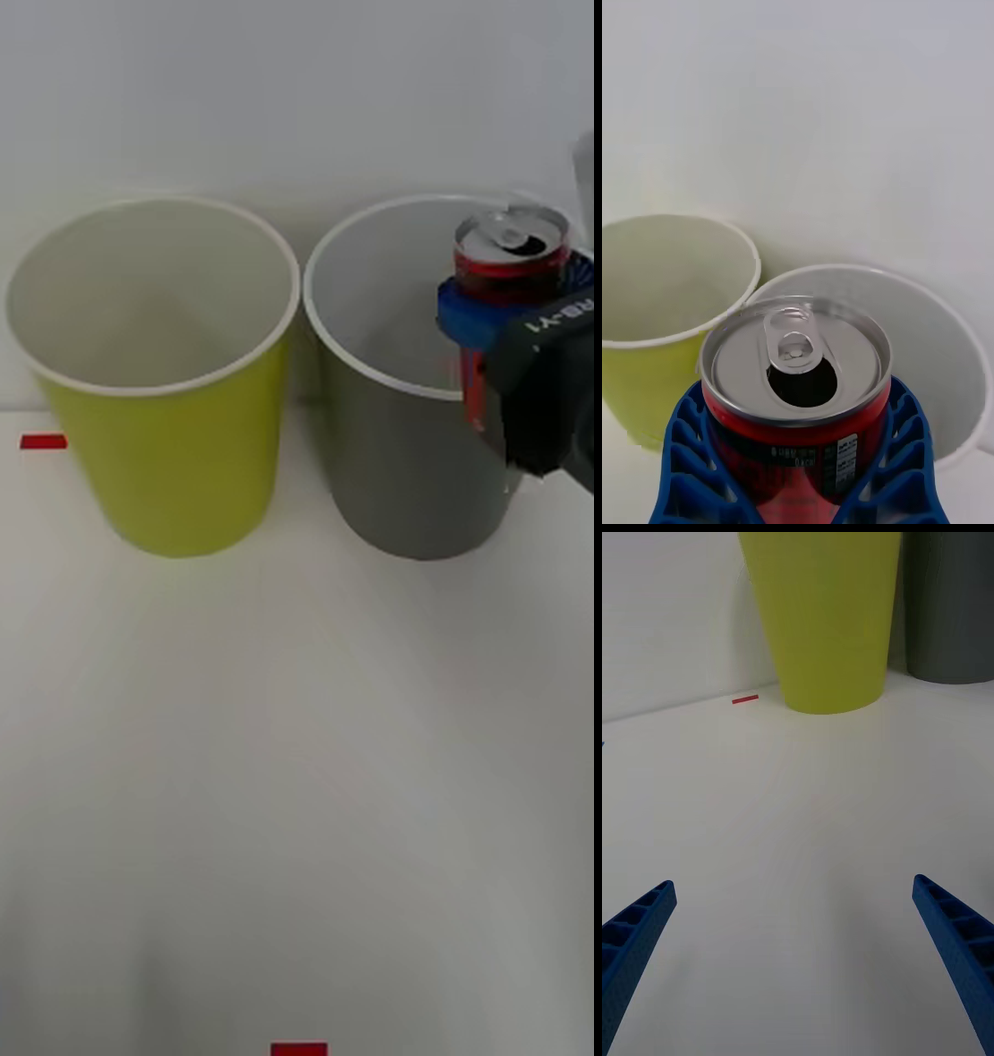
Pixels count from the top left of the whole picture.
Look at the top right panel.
Given the spot at pixel (x=956, y=420) and the spot at pixel (x=622, y=203), the farther one from the lens is the spot at pixel (x=622, y=203).
The spot at pixel (x=656, y=67) lies at roughly thirty-three centimetres from the camera.
In camera coordinates, the spot at pixel (x=956, y=259) has a depth of thirty-two centimetres.
